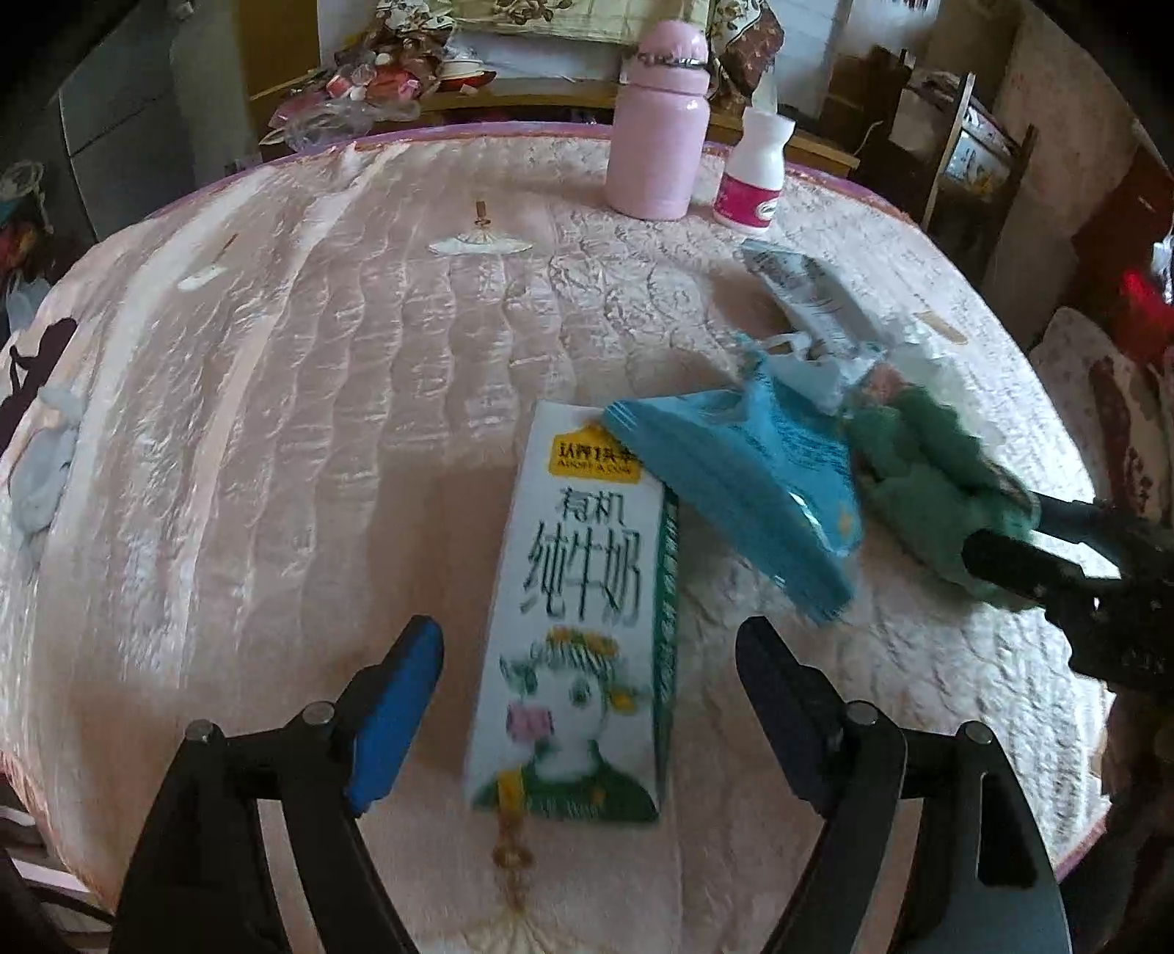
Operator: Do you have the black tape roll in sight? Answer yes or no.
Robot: no
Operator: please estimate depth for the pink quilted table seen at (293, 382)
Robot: approximately 7.4 in
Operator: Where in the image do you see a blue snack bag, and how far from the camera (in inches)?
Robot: (742, 483), 4.6 in
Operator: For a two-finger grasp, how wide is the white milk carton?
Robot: approximately 1.8 in
